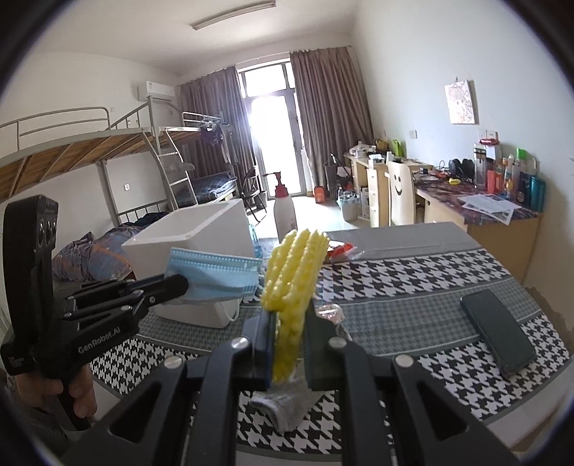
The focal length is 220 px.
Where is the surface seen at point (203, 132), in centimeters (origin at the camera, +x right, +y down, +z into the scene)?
(-115.9, -155.0, 259.3)

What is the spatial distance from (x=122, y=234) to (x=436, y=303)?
1.723m

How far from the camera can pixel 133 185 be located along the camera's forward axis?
240.1cm

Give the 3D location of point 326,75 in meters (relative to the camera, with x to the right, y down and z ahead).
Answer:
(0.650, -2.853, 2.853)

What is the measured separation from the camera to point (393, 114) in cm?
211.1

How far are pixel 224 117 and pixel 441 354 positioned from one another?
13.610 ft

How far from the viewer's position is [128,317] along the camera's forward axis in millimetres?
104

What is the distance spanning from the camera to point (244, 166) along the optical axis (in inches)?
145.13

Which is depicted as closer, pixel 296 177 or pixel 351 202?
pixel 351 202

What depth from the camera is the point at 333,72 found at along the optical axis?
280.6 centimetres

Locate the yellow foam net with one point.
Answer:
(294, 272)

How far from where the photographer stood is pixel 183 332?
0.324m

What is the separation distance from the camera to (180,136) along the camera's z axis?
239.3 centimetres

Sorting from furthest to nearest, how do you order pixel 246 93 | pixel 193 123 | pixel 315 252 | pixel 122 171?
pixel 246 93
pixel 193 123
pixel 122 171
pixel 315 252

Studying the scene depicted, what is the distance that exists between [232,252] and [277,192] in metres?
0.146

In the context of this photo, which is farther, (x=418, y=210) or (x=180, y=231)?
(x=418, y=210)

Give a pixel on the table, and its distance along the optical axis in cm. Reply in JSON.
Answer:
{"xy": [412, 287], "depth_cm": 33.1}

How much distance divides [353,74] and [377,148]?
160.6 centimetres

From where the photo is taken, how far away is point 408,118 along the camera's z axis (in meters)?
1.746
